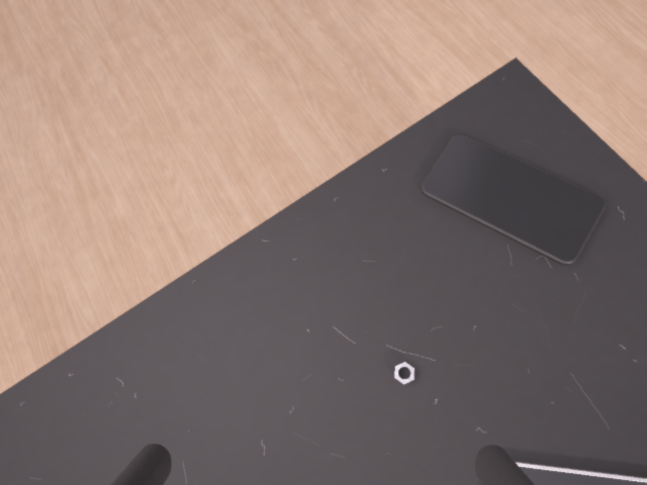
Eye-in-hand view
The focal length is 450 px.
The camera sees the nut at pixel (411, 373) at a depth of 0.383 m.
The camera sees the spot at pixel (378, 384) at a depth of 0.394 m.
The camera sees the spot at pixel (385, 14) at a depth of 1.677 m.
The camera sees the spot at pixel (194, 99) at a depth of 1.731 m.
